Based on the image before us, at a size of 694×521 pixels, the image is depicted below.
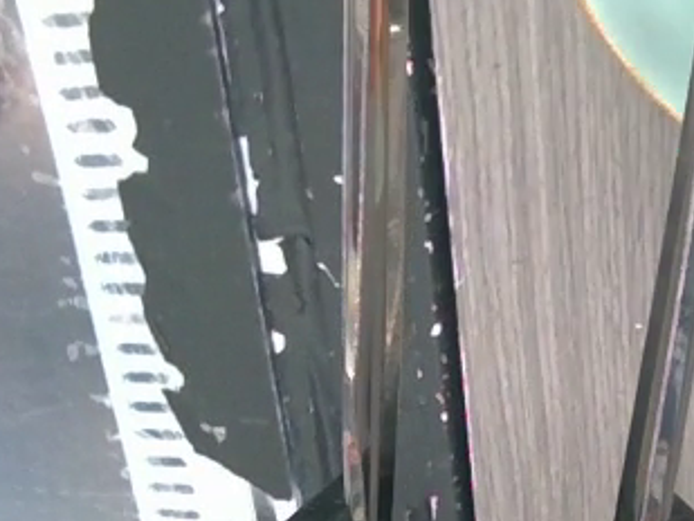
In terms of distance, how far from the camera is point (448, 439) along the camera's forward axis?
32.5cm

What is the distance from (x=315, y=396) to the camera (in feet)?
1.109

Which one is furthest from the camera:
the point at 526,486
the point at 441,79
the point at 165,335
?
the point at 165,335

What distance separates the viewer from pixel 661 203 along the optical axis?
27.7cm

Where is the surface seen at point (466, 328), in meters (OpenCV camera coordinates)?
(0.039, 0.022, 0.312)

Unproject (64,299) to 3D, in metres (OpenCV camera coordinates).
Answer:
(-0.097, 0.015, 0.363)

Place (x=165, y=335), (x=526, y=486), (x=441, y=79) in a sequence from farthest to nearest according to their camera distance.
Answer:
(x=165, y=335)
(x=526, y=486)
(x=441, y=79)

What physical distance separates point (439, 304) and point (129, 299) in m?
0.110

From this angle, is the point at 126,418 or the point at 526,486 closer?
the point at 526,486

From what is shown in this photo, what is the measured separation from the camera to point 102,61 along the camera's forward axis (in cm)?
33.0

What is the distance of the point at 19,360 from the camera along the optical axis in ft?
1.241

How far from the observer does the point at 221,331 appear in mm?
343

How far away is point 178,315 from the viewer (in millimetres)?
347

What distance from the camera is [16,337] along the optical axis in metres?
0.375

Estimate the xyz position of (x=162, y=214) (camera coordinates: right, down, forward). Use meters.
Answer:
(-0.058, -0.014, 0.338)

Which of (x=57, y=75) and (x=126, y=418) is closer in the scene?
(x=57, y=75)

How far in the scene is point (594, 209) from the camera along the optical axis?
285 mm

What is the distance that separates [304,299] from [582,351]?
0.094m

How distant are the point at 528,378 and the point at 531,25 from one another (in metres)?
0.108

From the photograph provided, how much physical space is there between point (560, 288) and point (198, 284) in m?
0.122

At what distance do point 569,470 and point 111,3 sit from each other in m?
0.205

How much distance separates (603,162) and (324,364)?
4.59 inches
